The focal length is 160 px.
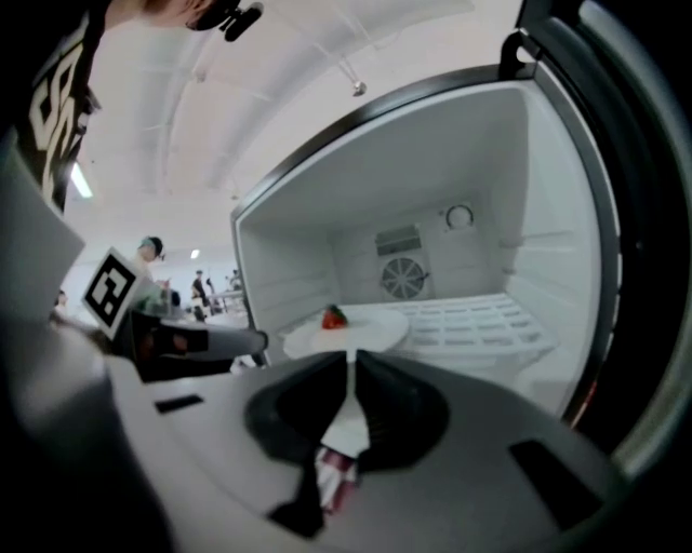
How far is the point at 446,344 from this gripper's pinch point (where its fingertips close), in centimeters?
10.3

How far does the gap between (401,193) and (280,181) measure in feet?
0.555

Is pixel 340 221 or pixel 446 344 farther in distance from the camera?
pixel 340 221

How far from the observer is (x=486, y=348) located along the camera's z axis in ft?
0.350

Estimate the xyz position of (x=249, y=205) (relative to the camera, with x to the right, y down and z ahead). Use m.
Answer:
(-0.138, -0.094, 0.196)

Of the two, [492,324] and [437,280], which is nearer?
[492,324]

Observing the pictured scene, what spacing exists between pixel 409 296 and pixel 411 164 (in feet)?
0.745

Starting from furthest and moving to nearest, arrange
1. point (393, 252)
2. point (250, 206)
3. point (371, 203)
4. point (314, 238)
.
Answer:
point (314, 238), point (393, 252), point (371, 203), point (250, 206)

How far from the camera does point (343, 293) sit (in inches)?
15.43

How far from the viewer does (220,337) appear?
112mm

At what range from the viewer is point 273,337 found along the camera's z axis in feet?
0.829

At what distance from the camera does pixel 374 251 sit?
333mm

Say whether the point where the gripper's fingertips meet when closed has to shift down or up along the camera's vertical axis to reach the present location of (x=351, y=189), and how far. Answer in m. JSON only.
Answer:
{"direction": "up", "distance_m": 0.161}

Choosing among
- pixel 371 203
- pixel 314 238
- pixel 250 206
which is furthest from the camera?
pixel 314 238

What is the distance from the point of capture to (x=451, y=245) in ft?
0.830

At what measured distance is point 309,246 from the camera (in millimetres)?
344

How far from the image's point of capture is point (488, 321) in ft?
0.480

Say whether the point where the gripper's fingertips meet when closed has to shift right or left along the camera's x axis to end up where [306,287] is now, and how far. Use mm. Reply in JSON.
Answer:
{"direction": "left", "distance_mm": 80}

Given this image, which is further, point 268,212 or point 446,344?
point 268,212

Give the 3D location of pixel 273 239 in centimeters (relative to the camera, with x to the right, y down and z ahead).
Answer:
(-13.5, -6.1, 27.3)

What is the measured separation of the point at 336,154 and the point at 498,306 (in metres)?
0.263

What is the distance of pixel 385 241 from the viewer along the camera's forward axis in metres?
0.317

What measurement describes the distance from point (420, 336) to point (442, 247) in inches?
6.91

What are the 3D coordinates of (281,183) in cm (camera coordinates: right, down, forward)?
(-7.3, -9.9, 15.7)

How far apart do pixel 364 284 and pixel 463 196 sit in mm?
255

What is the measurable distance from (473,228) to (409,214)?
11.5 cm

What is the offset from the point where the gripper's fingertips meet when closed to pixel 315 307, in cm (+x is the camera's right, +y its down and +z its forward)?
(-6.5, 2.0, 23.5)
